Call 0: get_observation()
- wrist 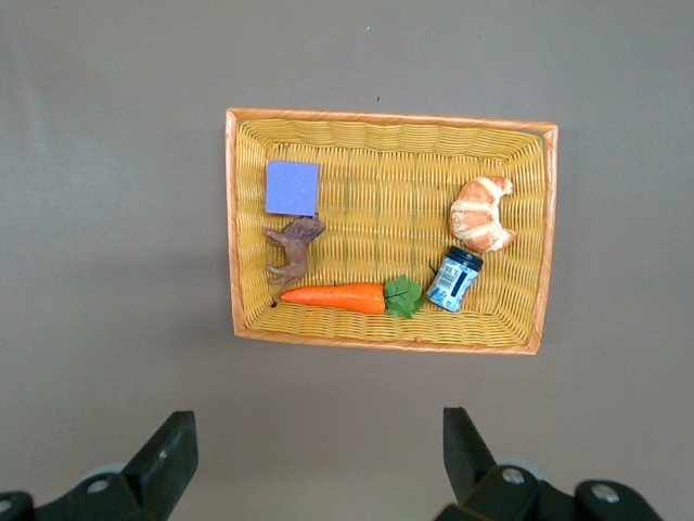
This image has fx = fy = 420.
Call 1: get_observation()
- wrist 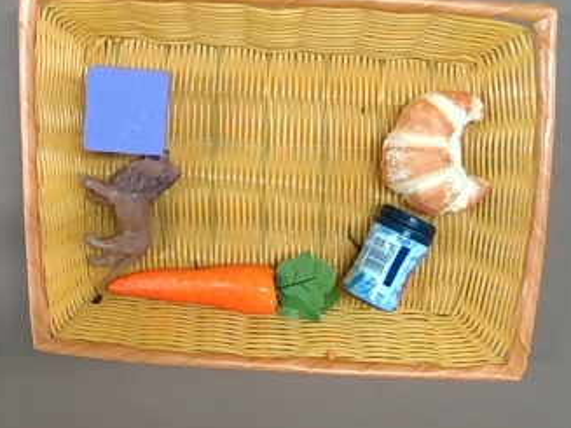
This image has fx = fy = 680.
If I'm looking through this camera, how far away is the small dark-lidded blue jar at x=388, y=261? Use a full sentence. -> The distance from the camera to the small dark-lidded blue jar at x=388, y=261 is 53.9 centimeters.
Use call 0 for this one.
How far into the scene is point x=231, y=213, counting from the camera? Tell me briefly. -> The depth of point x=231, y=213 is 50.5 centimeters.
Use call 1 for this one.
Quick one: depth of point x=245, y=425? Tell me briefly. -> Along the camera's viewing axis, point x=245, y=425 is 59.7 centimeters out.
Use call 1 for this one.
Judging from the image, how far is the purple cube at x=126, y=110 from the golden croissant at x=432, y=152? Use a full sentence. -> In the real scene, the purple cube at x=126, y=110 and the golden croissant at x=432, y=152 are separated by 23.2 centimeters, point to point.
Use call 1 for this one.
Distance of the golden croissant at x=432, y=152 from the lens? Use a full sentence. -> The golden croissant at x=432, y=152 has a depth from the camera of 52.9 centimeters.
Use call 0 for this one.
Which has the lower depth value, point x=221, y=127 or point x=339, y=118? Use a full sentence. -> Comparing point x=221, y=127 with point x=339, y=118, the nearer to the camera is point x=339, y=118.
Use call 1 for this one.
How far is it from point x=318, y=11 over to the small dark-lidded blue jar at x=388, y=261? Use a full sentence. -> distance from point x=318, y=11 to the small dark-lidded blue jar at x=388, y=261 is roughly 19.7 centimeters
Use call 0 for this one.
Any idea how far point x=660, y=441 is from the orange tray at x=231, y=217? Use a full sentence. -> The distance from point x=660, y=441 to the orange tray at x=231, y=217 is 68.3 centimeters.
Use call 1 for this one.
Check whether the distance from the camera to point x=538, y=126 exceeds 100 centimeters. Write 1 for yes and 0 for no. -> 0
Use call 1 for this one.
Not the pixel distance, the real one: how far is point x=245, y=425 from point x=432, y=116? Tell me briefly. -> distance from point x=245, y=425 to point x=432, y=116 is roughly 30.8 centimeters
